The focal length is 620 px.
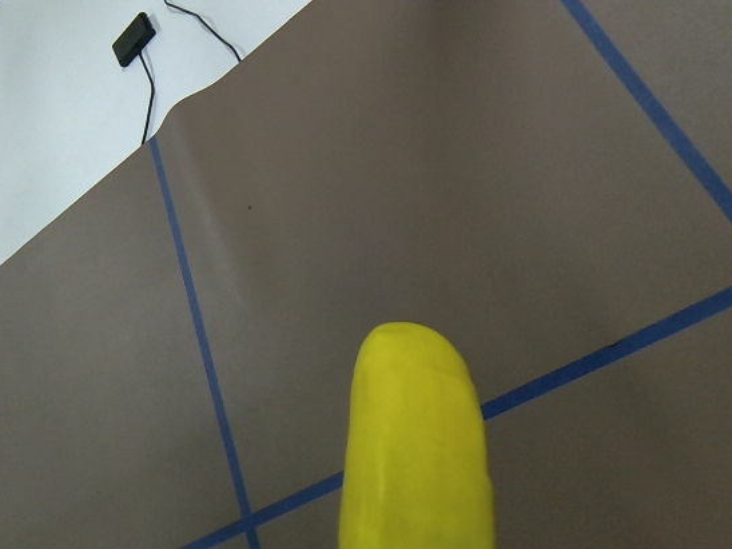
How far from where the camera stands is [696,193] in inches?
14.52

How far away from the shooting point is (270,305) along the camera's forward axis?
0.518 meters

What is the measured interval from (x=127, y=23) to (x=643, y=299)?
0.848m

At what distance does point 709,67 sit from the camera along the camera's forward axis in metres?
0.378

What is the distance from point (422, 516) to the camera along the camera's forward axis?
13.8cm

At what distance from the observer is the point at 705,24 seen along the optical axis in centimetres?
38.4

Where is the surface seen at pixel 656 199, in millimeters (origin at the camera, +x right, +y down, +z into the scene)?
(178, -46, 379)

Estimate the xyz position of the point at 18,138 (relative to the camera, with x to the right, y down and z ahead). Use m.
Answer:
(-0.577, -0.226, 1.003)

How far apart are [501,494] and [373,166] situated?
259mm

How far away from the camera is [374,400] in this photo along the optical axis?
0.524 feet

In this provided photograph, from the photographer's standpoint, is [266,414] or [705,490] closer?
[705,490]

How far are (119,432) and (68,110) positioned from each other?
58.9cm

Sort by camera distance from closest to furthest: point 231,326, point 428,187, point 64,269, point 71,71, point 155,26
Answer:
point 428,187 < point 231,326 < point 64,269 < point 155,26 < point 71,71

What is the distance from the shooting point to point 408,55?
1.629ft

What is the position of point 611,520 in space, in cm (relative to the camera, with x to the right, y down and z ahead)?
(14.0, 14.0, 35.9)

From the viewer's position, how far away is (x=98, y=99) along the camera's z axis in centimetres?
90.7

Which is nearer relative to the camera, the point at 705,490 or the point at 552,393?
the point at 705,490

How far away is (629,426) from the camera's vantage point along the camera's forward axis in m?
0.363

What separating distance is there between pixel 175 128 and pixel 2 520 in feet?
1.475

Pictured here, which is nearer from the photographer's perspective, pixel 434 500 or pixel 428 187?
pixel 434 500

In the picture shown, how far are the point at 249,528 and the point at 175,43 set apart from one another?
0.650m

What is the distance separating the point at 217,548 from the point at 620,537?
0.307m

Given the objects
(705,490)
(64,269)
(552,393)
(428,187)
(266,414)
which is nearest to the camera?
(705,490)
